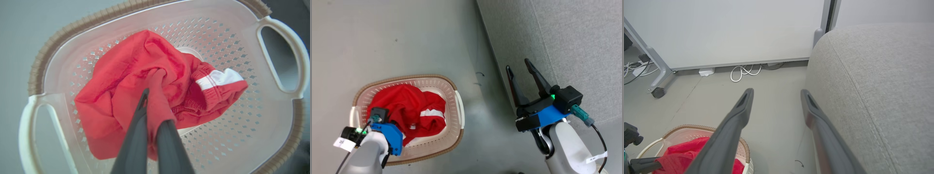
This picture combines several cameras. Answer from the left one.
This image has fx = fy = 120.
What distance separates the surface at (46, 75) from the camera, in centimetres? 11.7
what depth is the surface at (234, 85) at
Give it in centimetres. 15.0
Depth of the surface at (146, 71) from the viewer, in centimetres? 15.0
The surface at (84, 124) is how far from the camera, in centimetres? 14.8
